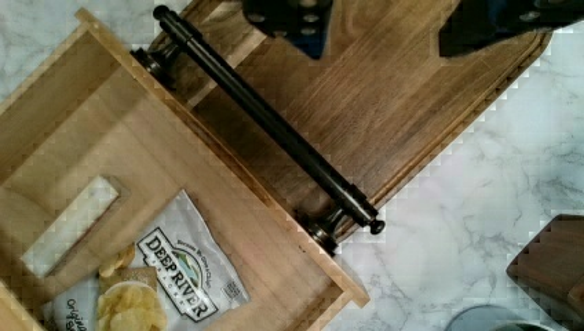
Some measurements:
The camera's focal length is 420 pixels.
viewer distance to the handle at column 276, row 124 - 398 millimetres.
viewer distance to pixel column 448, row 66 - 461 millimetres.
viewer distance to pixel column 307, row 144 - 400 millimetres.
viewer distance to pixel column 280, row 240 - 444 millimetres.
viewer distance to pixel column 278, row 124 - 398 millimetres.
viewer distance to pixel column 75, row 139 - 463 millimetres.
